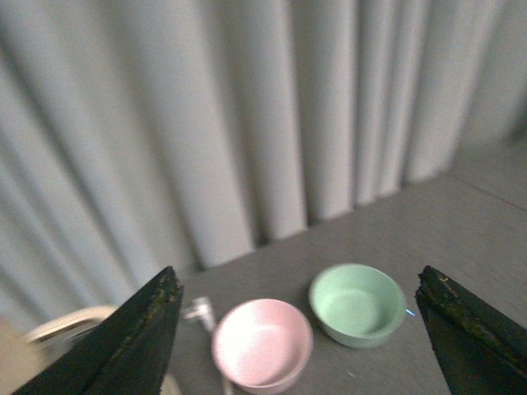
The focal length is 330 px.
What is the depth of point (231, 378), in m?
0.37
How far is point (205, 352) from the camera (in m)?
0.45
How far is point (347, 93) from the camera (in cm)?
49.7
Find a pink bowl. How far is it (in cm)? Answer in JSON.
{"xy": [263, 344], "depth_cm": 44.2}
